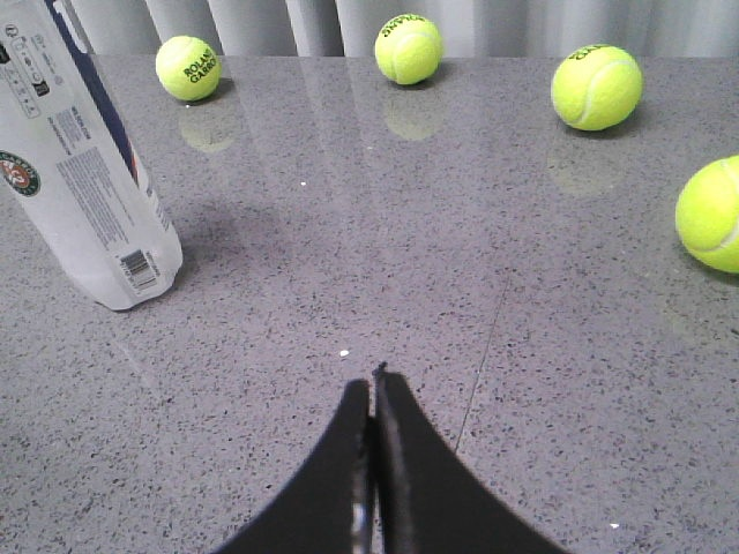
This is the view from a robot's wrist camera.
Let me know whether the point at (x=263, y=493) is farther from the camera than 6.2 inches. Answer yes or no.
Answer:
Yes.
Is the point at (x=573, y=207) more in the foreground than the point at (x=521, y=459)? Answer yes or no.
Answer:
No.
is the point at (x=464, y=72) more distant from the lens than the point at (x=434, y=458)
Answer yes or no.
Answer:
Yes.
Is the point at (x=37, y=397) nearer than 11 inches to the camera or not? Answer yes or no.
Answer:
No.
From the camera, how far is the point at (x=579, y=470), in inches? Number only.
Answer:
10
